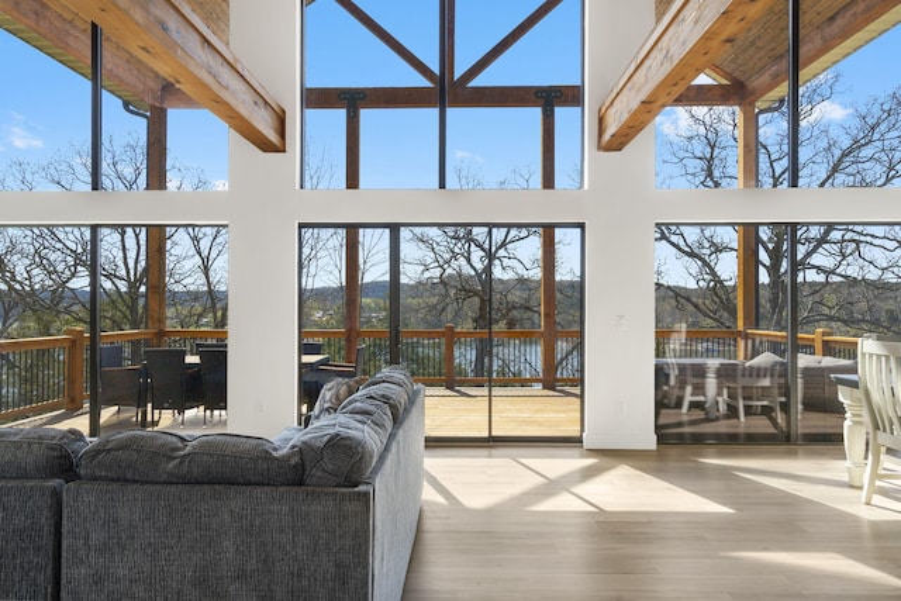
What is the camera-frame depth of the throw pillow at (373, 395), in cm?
267.4
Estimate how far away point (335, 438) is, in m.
1.70
